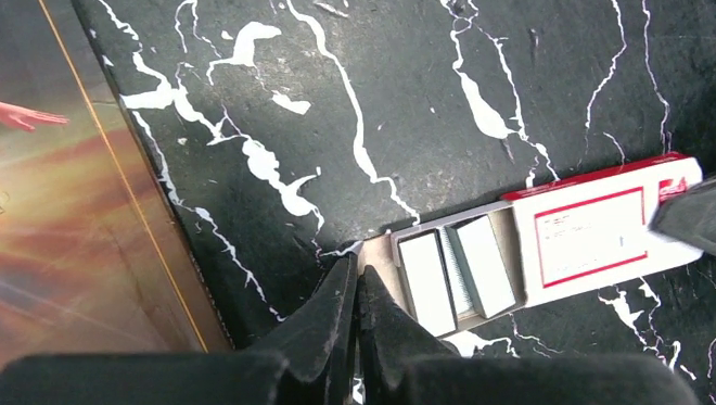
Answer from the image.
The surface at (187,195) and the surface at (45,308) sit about 4.7 cm from each other.
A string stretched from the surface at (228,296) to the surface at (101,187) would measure 4.8 cm.
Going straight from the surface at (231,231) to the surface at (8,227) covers 5.6 cm.
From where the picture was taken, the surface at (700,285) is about 19.2 cm away.
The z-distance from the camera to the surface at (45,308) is 12.3 cm.
